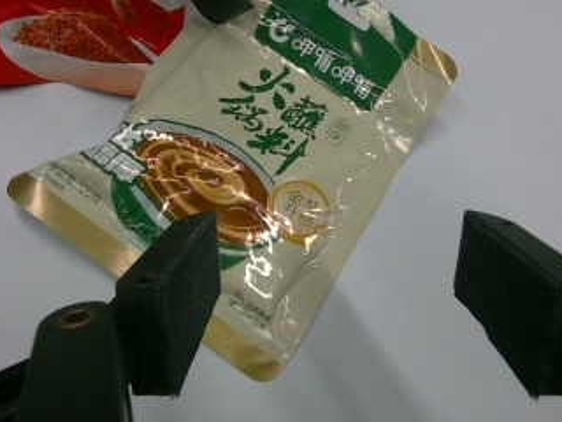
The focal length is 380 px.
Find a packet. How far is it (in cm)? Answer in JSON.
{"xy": [290, 95], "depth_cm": 18.7}
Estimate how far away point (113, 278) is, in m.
0.14
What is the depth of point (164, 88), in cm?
17.0
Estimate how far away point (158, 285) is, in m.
0.07
